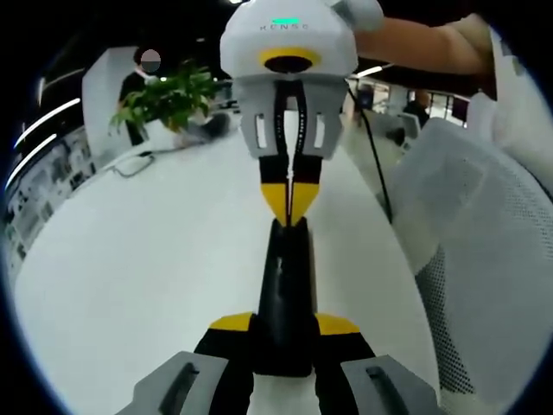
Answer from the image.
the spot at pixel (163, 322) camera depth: 11.1 centimetres
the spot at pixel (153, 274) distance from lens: 14.7 centimetres
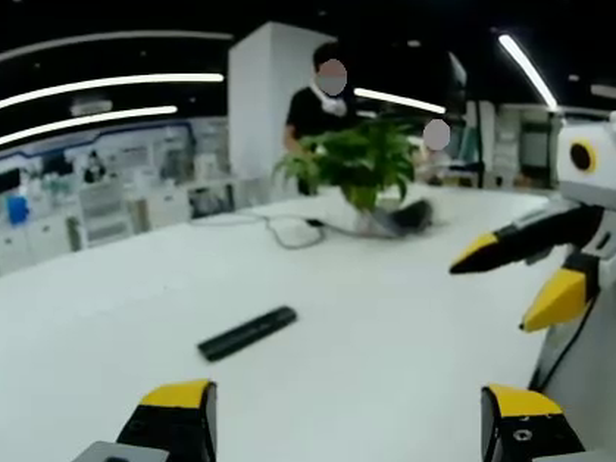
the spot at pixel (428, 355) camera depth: 32.1 centimetres
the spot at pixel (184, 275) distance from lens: 63.2 centimetres
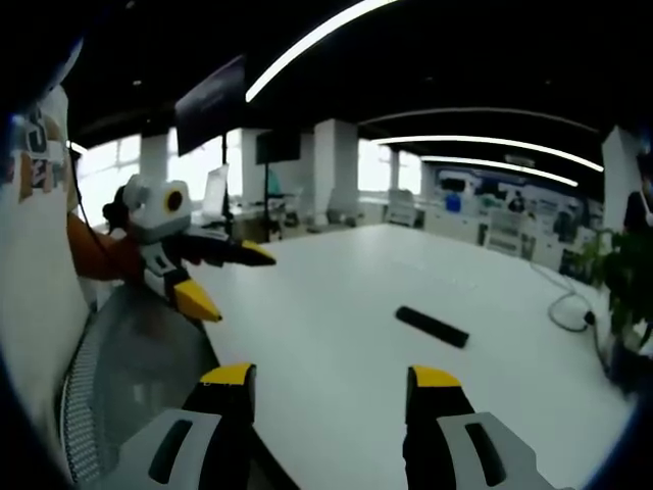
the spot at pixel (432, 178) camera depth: 454.2 centimetres
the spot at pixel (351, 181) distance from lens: 422.5 centimetres
